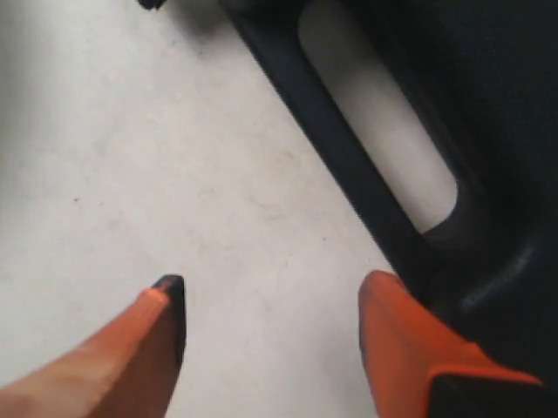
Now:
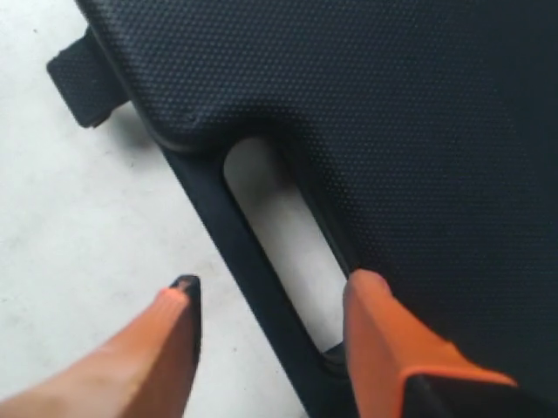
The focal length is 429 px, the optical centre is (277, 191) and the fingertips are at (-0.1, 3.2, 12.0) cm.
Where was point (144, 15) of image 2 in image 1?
out of view
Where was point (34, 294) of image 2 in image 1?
[127, 197]
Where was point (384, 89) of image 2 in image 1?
out of view
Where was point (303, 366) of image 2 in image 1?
[401, 242]
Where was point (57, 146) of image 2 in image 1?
[124, 40]
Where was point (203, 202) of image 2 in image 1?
[280, 74]
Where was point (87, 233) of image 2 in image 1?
[166, 132]
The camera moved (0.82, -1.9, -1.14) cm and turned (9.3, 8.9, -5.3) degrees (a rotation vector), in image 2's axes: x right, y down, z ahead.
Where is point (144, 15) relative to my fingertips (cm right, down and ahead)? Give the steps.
Match in image 1: out of view, so can't triangulate
Depth by eye ≈ 12.1 cm
Right of the camera = (x − centre x) × depth / focal length = (144 − 277) × 12.1 / 429 = -3.8 cm
Down from the camera = (y − centre y) × depth / focal length = (15 − 191) × 12.1 / 429 = -5.0 cm
From the fingertips = (right, down, depth) − fingertips = (-3.8, -5.0, 12.1) − (-0.1, 3.2, 12.0) = (-3.7, -8.2, 0.1) cm
Between the fingers? no
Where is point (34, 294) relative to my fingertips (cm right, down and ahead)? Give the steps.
Match in image 1: (127, 197)
Lens distortion: small
Corrected for the turn = (127, 197) rotated by (-9.3, -8.9, 5.3) degrees = (41, 252)
Parallax in y = 252 − 294 = -42 px
Pixels from centre = 252 − 191 = 61 px
Depth = (focal length × move down − pixels from centre × move ahead) / parallax = (429 × (-1.9) − 61 × (-1.14)) / (-42) = (-815.1 − (-69.54)) / (-42) = -745.56 / (-42) = 17.8 cm
Right of the camera = (x − centre x) × depth / focal length = (34 − 277) × 17.8 / 429 = -10.1 cm
Down from the camera = (y − centre y) × depth / focal length = (294 − 191) × 17.8 / 429 = 4.3 cm
From the fingertips = (right, down, depth) − fingertips = (-10.1, 4.3, 17.8) − (-0.1, 3.2, 12.0) = (-10.0, 1.1, 5.8) cm
Between the fingers? no
